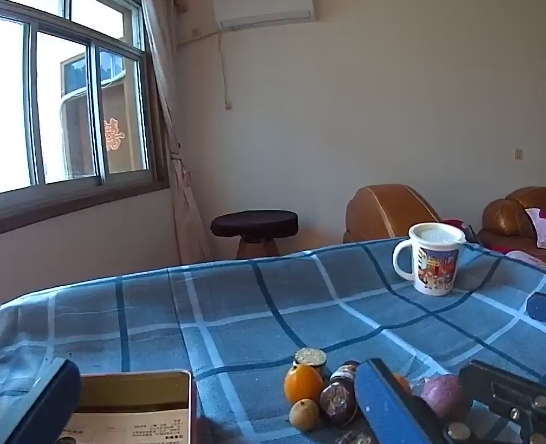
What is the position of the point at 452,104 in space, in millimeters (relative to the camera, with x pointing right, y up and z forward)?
(1467, 970, 2281)

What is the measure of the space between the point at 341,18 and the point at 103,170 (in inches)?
83.95

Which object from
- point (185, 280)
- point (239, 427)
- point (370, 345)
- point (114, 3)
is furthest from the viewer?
point (114, 3)

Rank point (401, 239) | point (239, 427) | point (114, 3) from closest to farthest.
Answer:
point (239, 427)
point (401, 239)
point (114, 3)

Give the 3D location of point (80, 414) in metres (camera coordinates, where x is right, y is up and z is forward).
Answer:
(-0.173, -0.176, 0.228)

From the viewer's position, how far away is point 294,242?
2.656m

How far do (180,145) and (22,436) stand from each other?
2.522m

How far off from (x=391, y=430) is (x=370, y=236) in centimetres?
160.7

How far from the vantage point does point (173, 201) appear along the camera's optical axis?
7.959 ft

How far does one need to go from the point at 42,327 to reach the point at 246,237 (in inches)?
73.37

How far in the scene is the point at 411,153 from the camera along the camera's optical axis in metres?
2.407

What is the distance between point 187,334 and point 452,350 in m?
0.327

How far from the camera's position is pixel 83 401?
234mm

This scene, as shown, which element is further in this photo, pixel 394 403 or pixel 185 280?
pixel 185 280

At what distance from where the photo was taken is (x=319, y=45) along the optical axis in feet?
7.714

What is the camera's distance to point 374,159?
2.459 metres

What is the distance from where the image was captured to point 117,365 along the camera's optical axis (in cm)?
32.1

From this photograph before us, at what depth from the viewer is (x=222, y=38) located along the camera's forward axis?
2434 mm

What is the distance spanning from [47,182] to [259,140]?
5.390ft

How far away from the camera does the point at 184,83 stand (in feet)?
8.330

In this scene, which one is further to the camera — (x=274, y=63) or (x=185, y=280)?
(x=274, y=63)

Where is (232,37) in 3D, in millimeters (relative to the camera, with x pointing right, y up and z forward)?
(-270, 1532, 2425)

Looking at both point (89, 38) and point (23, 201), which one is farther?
point (89, 38)
